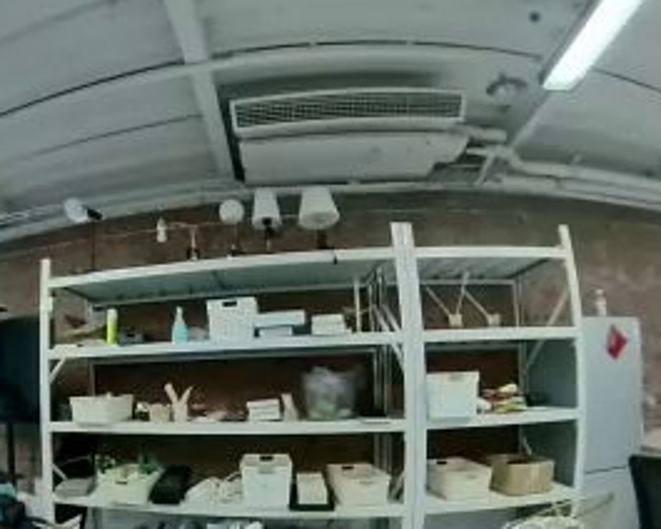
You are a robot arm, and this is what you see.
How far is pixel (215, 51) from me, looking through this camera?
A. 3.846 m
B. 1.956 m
B.
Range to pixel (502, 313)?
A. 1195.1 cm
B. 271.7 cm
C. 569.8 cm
B.
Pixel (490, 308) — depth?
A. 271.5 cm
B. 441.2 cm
A.
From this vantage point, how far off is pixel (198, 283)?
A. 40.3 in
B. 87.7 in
B.
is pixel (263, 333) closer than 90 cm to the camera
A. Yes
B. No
B.
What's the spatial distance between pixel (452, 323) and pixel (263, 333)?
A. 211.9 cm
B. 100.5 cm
B.
